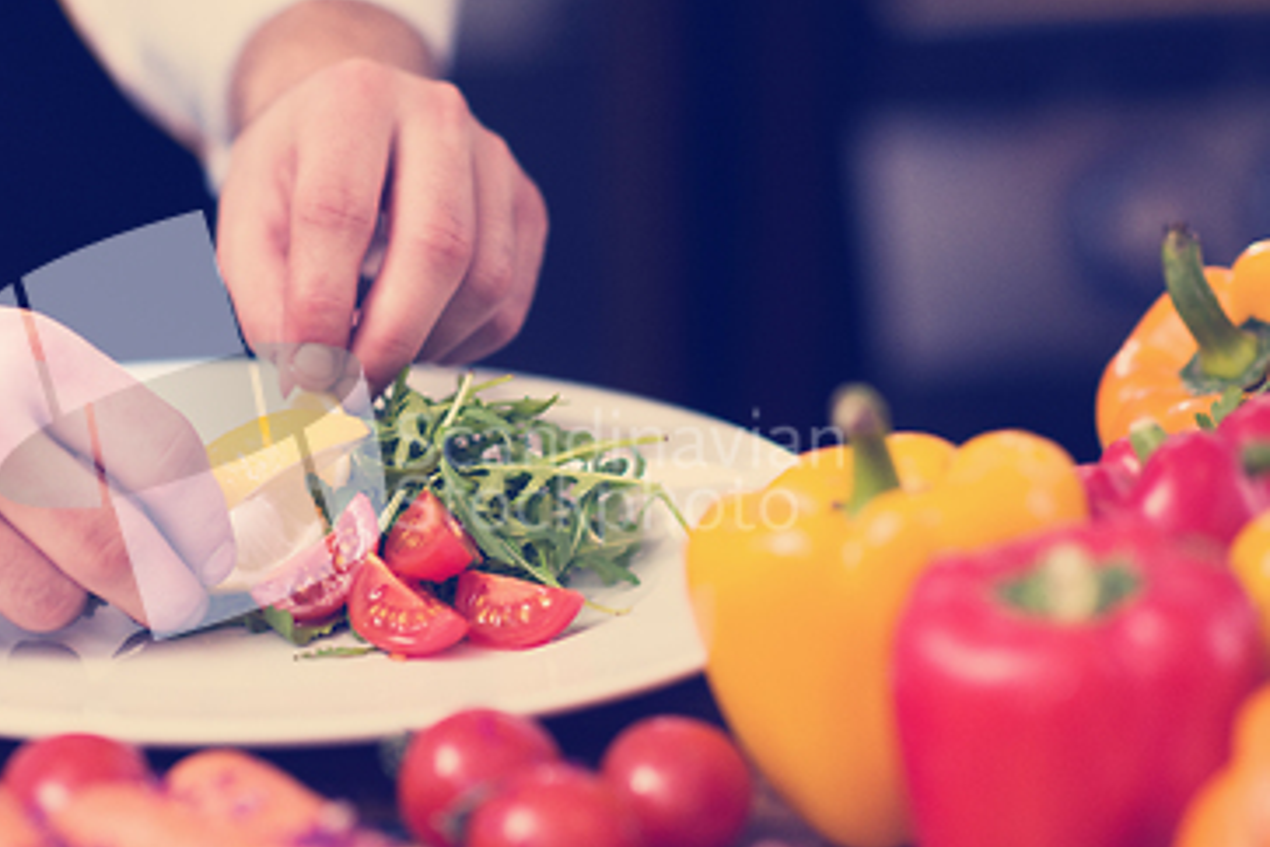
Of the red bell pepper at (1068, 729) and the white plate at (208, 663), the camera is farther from the white plate.
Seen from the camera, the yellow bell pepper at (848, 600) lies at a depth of 47.6 centimetres.
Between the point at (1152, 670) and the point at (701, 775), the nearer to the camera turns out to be the point at (1152, 670).
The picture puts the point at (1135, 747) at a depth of 41.6 centimetres.
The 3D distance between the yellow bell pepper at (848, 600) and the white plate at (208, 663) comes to 19.6 centimetres.
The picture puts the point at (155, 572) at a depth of 58.8 centimetres.
